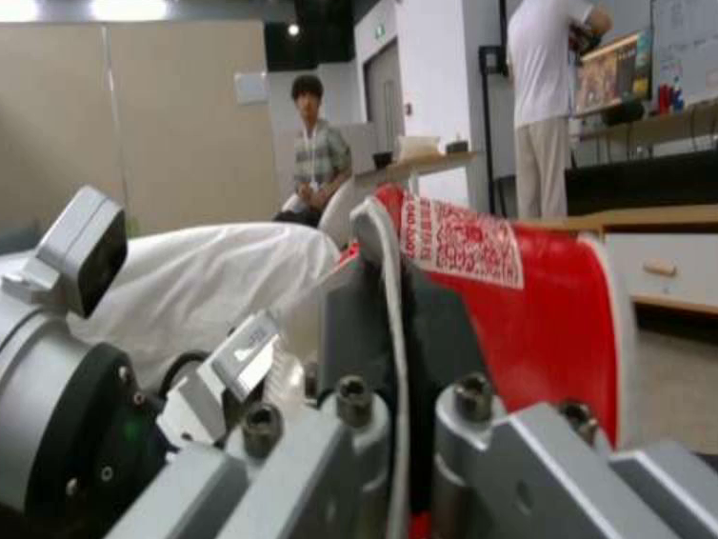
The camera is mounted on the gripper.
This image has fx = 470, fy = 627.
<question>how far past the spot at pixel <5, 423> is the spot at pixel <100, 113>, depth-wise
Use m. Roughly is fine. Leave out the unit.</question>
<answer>3.2</answer>
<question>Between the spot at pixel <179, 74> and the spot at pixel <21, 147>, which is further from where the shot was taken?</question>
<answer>spot at pixel <179, 74></answer>
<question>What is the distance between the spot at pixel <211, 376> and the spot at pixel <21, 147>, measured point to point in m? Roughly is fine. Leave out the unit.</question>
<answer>3.8</answer>
